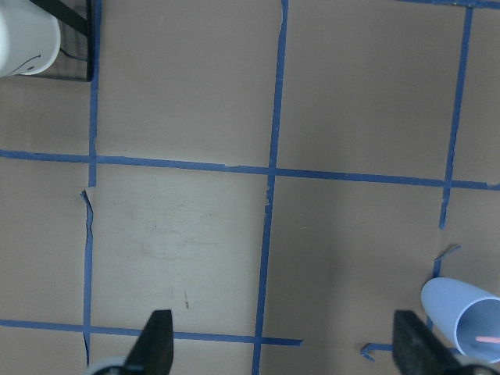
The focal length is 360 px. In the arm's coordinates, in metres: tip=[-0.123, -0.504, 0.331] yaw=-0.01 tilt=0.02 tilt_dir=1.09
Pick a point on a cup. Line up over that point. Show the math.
Cup: at (478, 310)
Going straight down, the gripper lands at: (259, 210)
Error right in the picture ≈ 0.279 m
Error up in the picture ≈ -0.128 m
Picture right, in the arm's axes = (cos(yaw), sin(yaw)) = (cos(-0.01), sin(-0.01)) = (1.000, -0.010)
Picture up, in the arm's axes = (-sin(yaw), cos(yaw)) = (0.010, 1.000)
Move = error right * picture right + error up * picture up = 0.279 * (1.000, -0.010) + (-0.128) * (0.010, 1.000) = (0.278, -0.131) m
Goal = tip + move = (-0.123, -0.504) + (0.278, -0.131) = (0.155, -0.635) m
Distance to move = sqrt(0.278^2 + (-0.131)^2) = 0.307 m
Lined up to begin with (within 0.02 m)? 0.307 >= 0.02, so no
